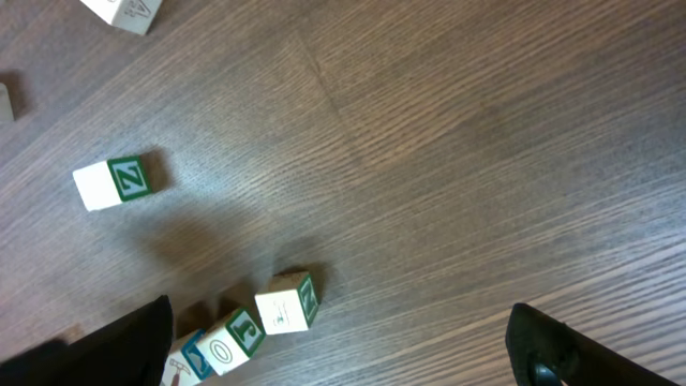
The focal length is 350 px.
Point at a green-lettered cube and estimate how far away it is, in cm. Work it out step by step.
Location: (113, 182)
Opposite edges: (105, 161), (118, 203)
Apparent size = sqrt((118 - 105)^2 + (203 - 161)^2) = 44 px
True size ≈ 2.9 cm
Distance from the camera = focal length * true size / apparent size = 350 * 2.9 / 44 = 23.1 cm
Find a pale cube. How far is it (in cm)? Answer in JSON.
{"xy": [187, 366], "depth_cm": 24.4}
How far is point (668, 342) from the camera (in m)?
0.206
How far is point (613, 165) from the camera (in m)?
0.195
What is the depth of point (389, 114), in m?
0.214
